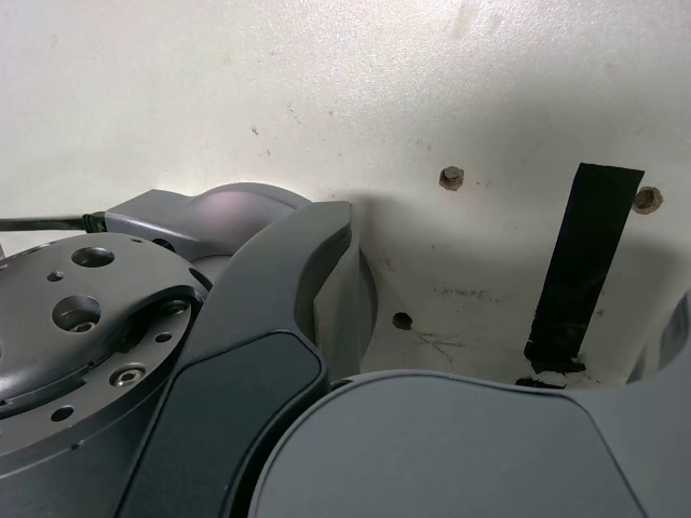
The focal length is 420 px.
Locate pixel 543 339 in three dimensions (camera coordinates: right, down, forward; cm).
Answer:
(7.7, 3.1, 16.1)

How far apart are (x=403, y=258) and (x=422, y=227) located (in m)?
0.016

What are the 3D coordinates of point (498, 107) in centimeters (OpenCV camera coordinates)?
(4.8, -4.7, 13.0)

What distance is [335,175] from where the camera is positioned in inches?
6.26

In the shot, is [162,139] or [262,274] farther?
[162,139]

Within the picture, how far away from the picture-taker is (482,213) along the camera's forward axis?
147 millimetres

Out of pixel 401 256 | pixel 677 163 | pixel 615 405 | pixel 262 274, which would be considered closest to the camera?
pixel 615 405

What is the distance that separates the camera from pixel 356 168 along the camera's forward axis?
0.155 meters

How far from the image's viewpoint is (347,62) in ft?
0.456

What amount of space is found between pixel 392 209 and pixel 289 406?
0.105 m

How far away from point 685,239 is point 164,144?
0.193 m

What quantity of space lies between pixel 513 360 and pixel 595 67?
0.109m

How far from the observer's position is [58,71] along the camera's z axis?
17.8 centimetres

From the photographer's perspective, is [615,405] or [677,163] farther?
[677,163]

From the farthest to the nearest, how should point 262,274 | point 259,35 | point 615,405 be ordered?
point 259,35, point 262,274, point 615,405

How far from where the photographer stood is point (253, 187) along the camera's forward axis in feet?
0.555

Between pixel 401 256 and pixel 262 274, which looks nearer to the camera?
pixel 262 274

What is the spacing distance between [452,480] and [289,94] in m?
0.136

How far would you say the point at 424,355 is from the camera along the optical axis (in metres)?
0.184

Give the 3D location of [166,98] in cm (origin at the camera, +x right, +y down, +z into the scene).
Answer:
(-7.0, -6.4, 16.7)

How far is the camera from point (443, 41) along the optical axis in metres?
0.128

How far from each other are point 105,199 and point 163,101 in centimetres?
6.5

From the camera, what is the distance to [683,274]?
135mm
